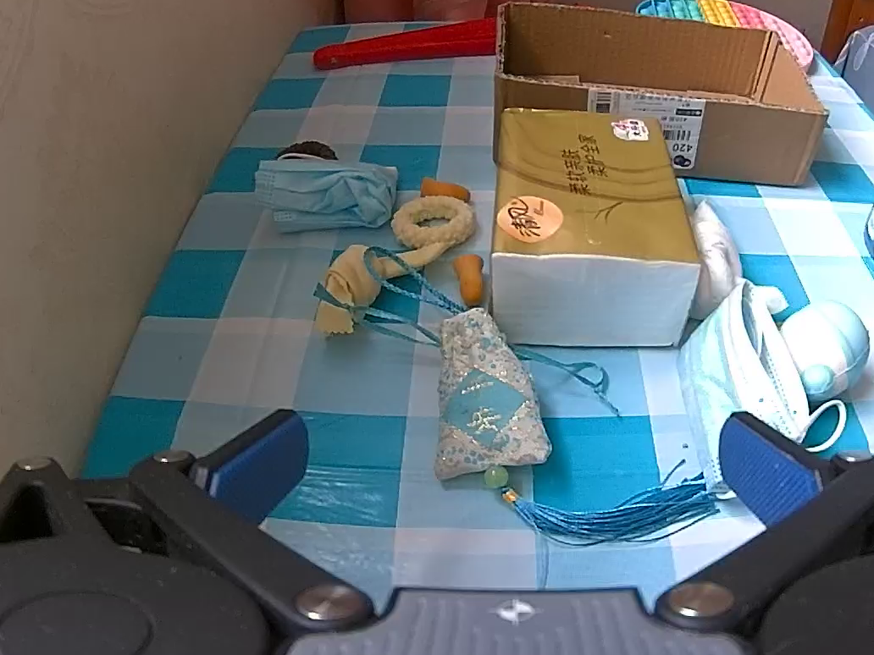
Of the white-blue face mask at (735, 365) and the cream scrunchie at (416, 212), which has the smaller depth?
The white-blue face mask.

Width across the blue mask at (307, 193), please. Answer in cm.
Approximately 4.1 centimeters.

